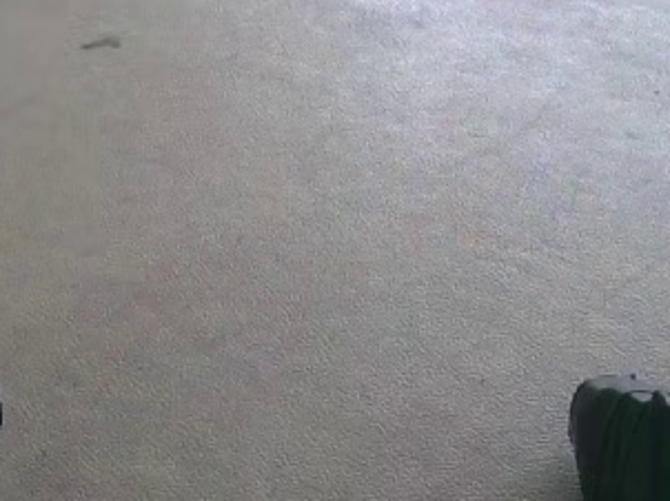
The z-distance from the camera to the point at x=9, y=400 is 11.1 cm.
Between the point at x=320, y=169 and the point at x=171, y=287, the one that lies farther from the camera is the point at x=320, y=169.
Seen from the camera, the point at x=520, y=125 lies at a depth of 15.9 cm.
